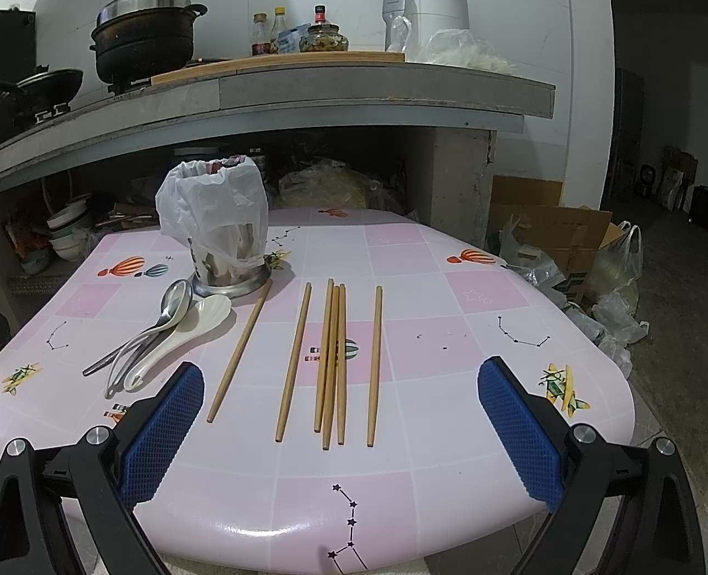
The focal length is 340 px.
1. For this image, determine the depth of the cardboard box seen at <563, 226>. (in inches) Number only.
35.0
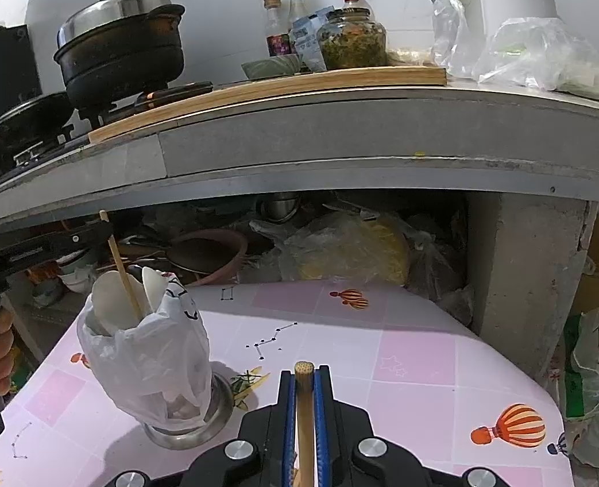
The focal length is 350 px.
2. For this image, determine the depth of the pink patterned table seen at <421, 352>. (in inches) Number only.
15.9
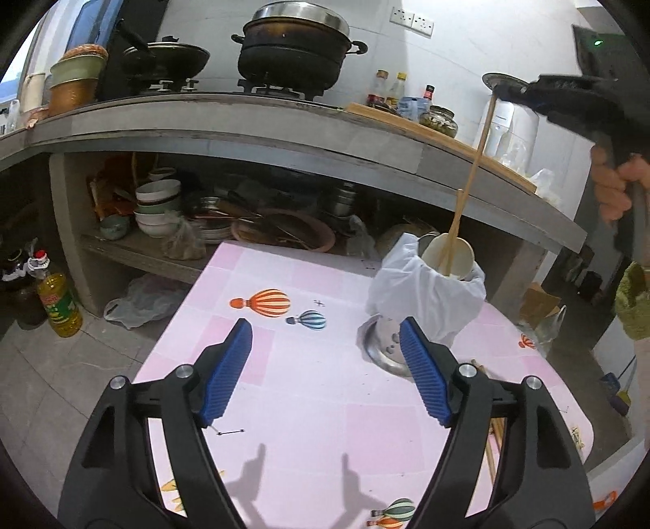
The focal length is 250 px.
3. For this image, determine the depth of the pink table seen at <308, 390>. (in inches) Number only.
10.7
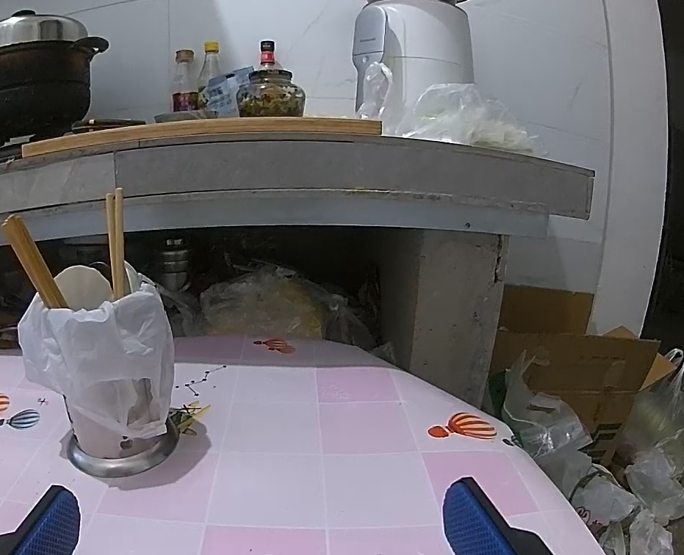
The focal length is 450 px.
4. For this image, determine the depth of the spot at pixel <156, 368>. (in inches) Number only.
14.0
